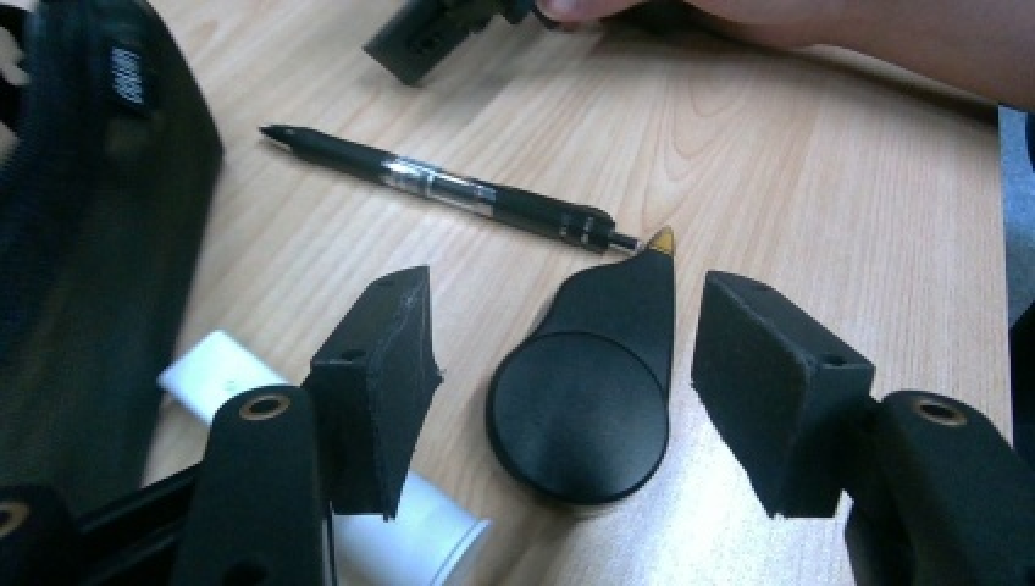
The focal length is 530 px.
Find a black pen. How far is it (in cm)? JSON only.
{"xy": [579, 225], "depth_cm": 18.4}
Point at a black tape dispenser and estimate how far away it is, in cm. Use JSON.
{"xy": [577, 411], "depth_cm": 13.9}
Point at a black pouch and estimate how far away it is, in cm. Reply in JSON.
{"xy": [108, 172], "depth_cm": 11.1}
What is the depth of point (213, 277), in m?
0.172
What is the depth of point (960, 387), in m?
0.171
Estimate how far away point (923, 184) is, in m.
0.221
